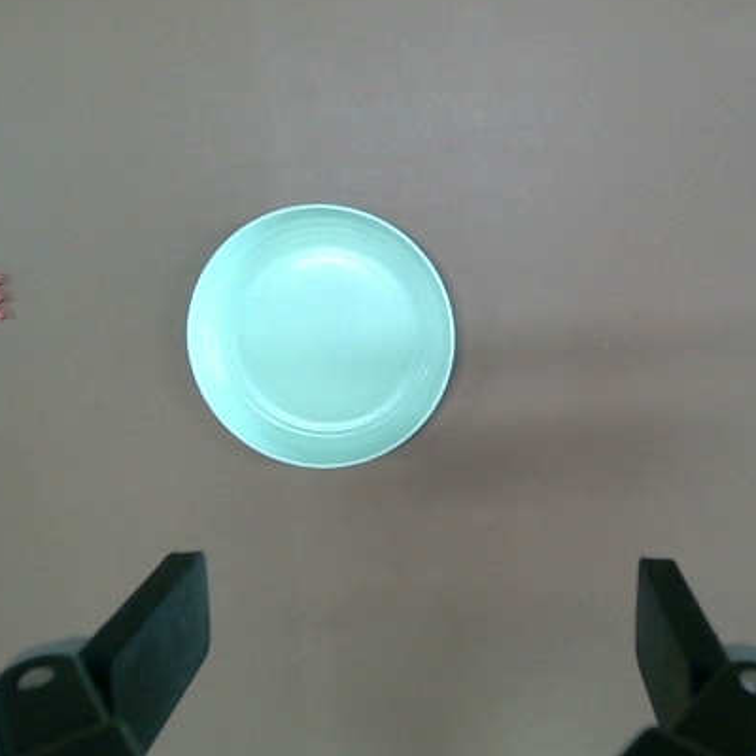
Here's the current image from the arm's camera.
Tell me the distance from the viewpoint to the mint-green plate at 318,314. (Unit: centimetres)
56.0
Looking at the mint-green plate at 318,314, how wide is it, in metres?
0.198
